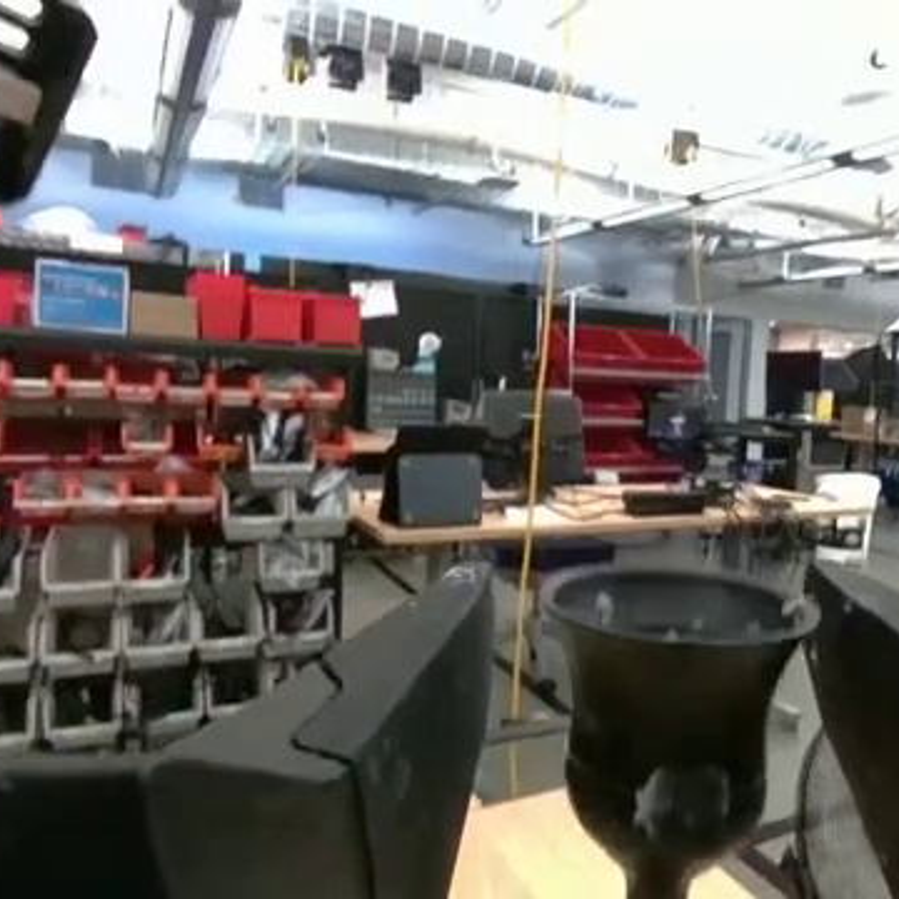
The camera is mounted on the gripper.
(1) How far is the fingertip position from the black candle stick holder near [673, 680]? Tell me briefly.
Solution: About 0.5 in from the black candle stick holder near [673, 680].
